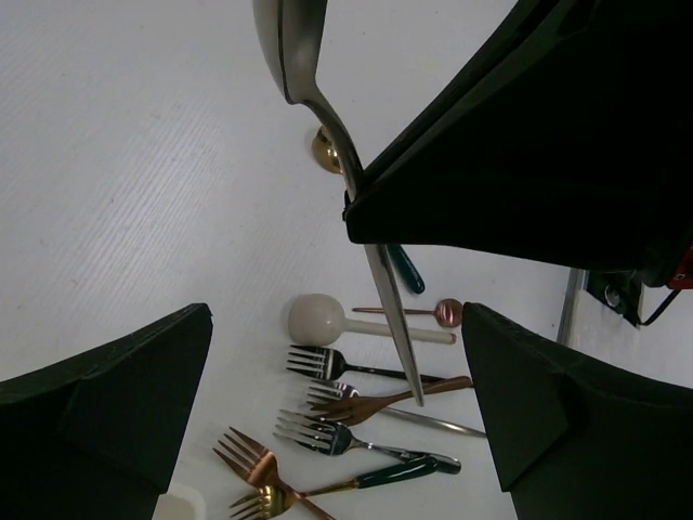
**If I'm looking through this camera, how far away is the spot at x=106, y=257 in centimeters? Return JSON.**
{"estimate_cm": 30.2}

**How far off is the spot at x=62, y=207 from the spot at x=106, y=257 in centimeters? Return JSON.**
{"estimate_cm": 4.5}

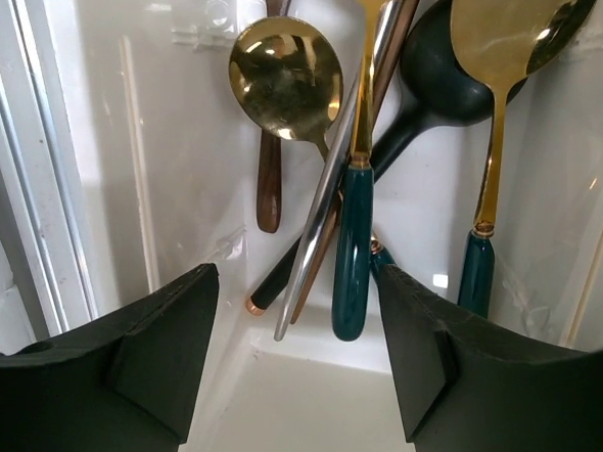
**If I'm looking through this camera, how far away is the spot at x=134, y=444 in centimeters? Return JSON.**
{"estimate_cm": 8.3}

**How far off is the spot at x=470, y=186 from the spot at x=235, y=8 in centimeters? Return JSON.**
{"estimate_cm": 12.3}

